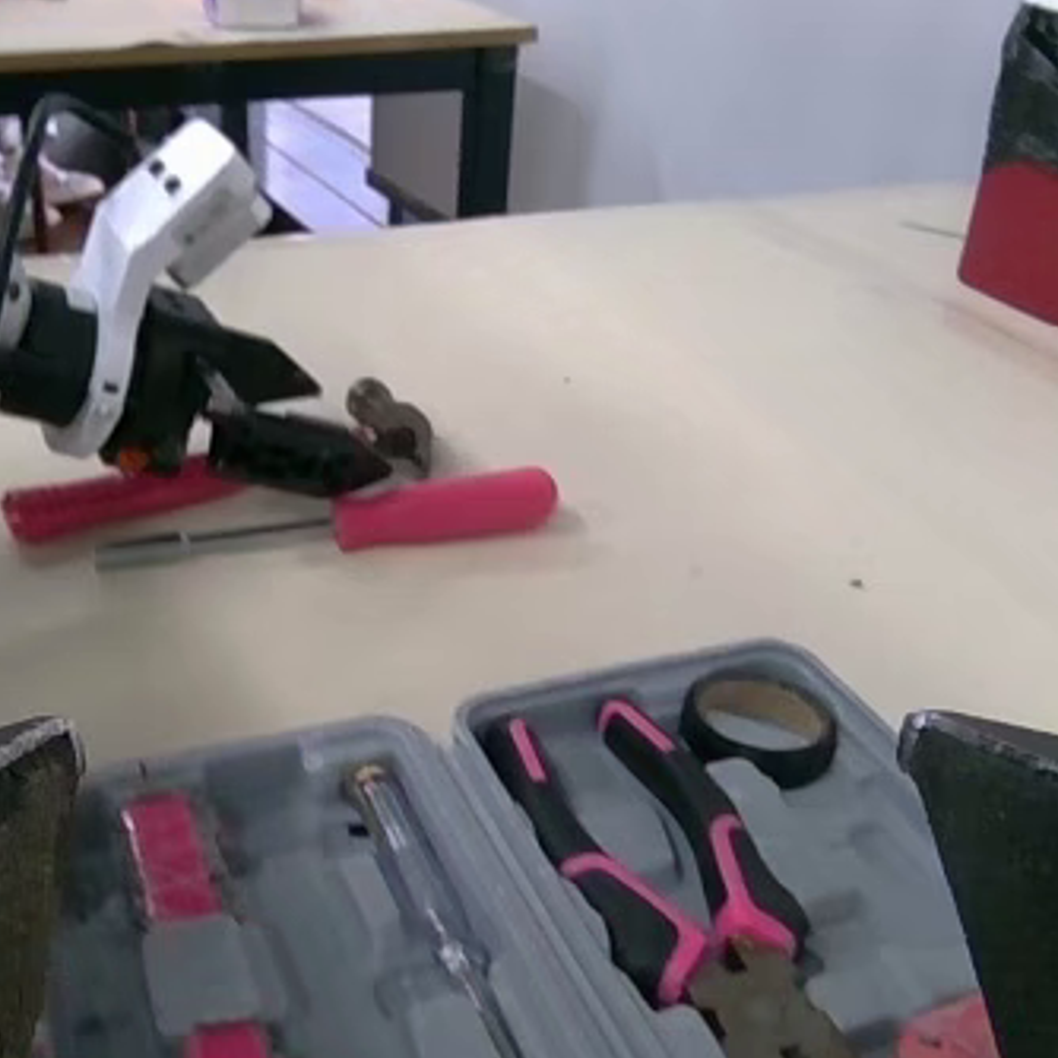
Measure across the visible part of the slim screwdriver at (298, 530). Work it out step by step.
True size ≈ 17.1 cm
Opposite edges: (95, 560), (556, 494)
Size in pixels = √((556 - 95)² + (560 - 494)²) = 466 px
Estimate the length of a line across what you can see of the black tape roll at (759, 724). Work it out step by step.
True size ≈ 4.2 cm
Opposite edges: (689, 700), (836, 751)
Size in pixels = √((836 - 689)² + (751 - 700)²) = 156 px
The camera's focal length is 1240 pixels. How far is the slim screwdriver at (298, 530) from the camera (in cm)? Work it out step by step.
Distance = focal length × true size / size in pixels = 1240 × 17.1 / 466 = 45.5 cm
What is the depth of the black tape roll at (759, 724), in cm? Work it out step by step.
Distance = focal length × true size / size in pixels = 1240 × 4.2 / 156 = 33.4 cm
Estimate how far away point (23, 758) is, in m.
0.090
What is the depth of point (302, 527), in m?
0.468
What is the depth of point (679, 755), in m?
0.334
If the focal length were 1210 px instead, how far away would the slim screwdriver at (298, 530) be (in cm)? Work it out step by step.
Distance = focal length × true size / size in pixels = 1210 × 17.1 / 466 = 44.4 cm
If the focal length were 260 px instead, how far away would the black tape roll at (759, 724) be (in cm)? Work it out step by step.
Distance = focal length × true size / size in pixels = 260 × 4.2 / 156 = 7.0 cm
